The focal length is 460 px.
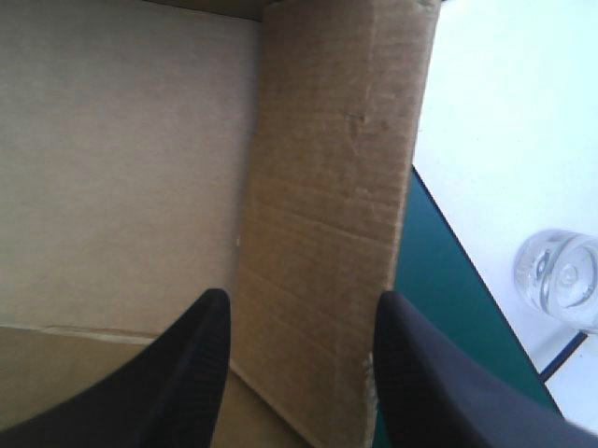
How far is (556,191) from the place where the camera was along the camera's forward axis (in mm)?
282

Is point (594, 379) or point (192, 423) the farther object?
point (594, 379)

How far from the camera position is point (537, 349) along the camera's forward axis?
11.43 inches

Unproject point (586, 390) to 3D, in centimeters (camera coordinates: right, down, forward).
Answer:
(18.4, 12.0, 29.7)

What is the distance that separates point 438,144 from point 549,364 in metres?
0.158

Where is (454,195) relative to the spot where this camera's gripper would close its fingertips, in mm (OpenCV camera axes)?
(91, -36, 152)

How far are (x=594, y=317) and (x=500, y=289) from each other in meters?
0.054

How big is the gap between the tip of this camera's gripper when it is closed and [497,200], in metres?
0.198

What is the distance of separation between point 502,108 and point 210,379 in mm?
239

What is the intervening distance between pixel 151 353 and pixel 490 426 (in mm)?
58

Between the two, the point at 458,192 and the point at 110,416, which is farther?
the point at 458,192

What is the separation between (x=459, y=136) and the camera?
27.1 cm

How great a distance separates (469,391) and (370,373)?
55 millimetres

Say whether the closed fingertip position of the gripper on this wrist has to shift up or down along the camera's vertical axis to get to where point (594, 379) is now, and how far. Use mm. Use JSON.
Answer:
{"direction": "down", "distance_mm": 81}

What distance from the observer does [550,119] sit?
0.907ft

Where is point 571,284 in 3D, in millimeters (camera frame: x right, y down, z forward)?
(163, 49, 277)

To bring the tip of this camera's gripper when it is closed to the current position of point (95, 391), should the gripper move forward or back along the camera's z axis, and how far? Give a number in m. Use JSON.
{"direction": "back", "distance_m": 0.049}

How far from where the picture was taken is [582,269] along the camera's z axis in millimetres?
277

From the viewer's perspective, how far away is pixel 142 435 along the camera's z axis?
2.37 inches

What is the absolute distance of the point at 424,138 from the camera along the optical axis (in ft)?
0.880

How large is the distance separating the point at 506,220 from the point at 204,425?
236 millimetres

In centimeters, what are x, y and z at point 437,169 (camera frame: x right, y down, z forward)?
(8.2, -1.9, 27.1)

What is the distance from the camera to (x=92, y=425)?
0.063 m

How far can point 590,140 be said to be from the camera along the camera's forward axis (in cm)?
28.1

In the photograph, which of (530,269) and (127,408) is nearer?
(127,408)
